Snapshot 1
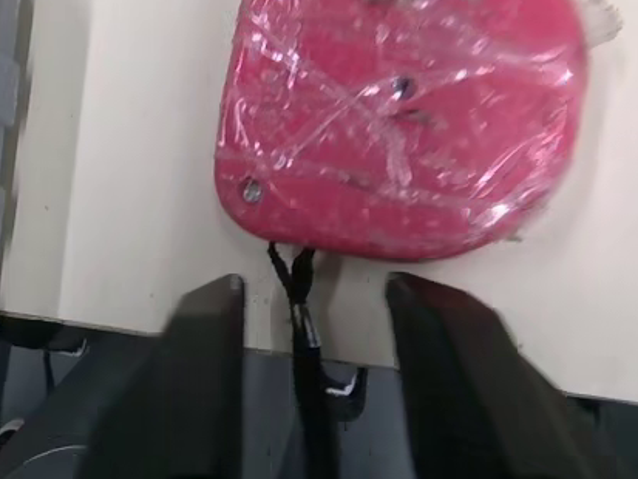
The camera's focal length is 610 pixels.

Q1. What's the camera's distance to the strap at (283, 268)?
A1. ~11.4 cm.

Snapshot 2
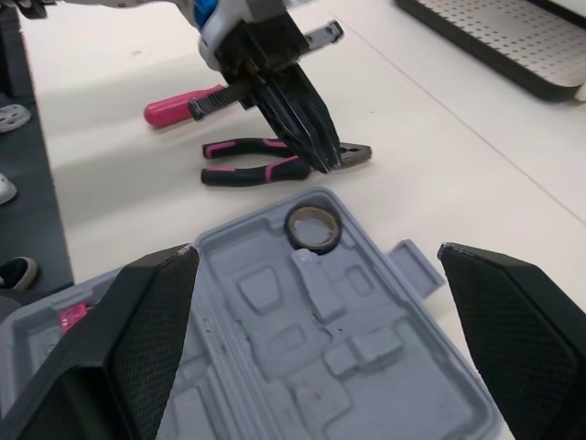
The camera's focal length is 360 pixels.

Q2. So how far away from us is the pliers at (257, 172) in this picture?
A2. ~31.1 cm.

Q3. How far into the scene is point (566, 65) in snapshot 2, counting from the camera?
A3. ~41.1 cm.

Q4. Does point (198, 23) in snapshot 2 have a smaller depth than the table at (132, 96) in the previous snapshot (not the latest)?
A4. Nope.

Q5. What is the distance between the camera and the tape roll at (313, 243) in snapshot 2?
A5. ~27.6 cm.

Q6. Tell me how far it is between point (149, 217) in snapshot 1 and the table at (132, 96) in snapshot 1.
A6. ~2.5 cm.

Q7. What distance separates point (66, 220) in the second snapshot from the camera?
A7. ~30.5 cm.

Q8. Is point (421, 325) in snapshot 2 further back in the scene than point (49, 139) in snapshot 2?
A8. Nope.

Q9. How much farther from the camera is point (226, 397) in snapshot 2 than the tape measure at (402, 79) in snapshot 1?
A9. 10.8 cm.

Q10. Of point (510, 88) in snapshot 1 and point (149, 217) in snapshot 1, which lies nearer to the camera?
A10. Point (510, 88) in snapshot 1.

